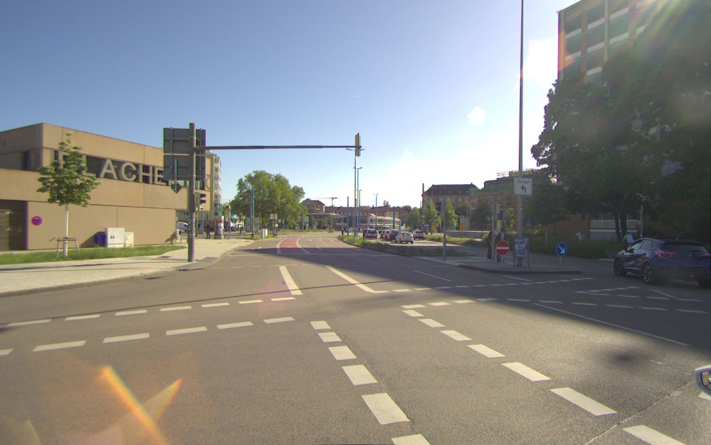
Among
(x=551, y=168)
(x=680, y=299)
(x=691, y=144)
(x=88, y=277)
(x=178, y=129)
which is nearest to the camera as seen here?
(x=680, y=299)

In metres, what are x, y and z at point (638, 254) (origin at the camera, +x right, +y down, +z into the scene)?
(10.15, 1.04, 13.20)

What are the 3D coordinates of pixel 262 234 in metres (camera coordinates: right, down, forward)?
(-13.19, 1.17, 50.27)

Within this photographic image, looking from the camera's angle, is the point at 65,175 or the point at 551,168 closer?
the point at 65,175

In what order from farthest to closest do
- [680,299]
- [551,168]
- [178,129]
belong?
[551,168], [178,129], [680,299]

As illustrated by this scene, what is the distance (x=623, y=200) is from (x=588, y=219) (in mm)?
19626

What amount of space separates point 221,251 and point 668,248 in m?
20.4

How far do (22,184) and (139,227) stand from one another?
756 cm

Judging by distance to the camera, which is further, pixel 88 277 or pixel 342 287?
pixel 88 277

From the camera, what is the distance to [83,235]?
24552mm

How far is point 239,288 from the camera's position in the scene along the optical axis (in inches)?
348

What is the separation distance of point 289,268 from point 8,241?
19930mm

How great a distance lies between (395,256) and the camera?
20.3 meters

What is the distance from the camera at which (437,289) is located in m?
9.25

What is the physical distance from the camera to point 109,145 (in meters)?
26.0

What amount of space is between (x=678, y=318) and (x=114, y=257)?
772 inches

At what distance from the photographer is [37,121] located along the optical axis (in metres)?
22.4

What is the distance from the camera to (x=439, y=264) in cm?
1593

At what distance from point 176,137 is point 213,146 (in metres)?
1.83

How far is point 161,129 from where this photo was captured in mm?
17083

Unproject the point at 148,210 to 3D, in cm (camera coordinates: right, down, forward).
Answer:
(-1653, -110, 2879)

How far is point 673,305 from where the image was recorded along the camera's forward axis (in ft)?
26.4

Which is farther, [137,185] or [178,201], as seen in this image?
[178,201]
